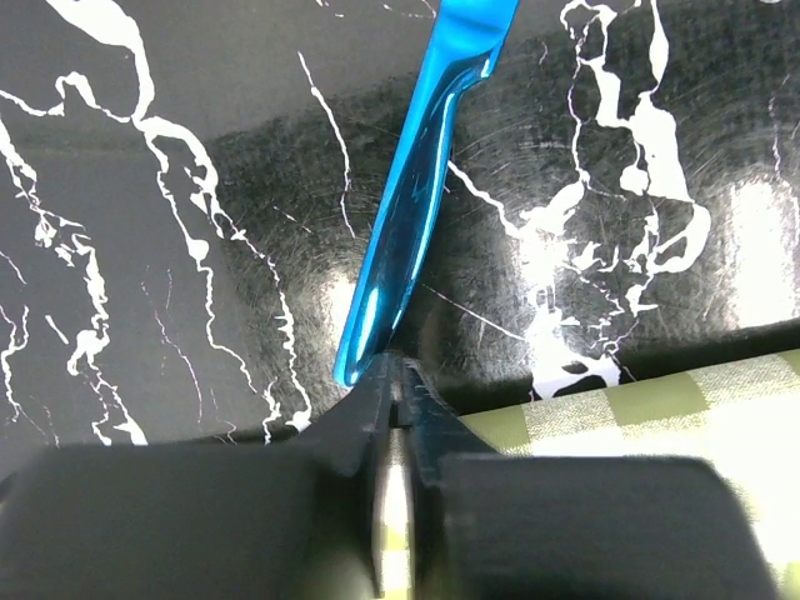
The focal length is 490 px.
The shiny blue utensil within 4 centimeters of the fingers' ends? (yes/no) Answer: No.
The green-and-white checked cloth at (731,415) within 13 centimeters of the fingers' ends? (yes/no) Answer: Yes.
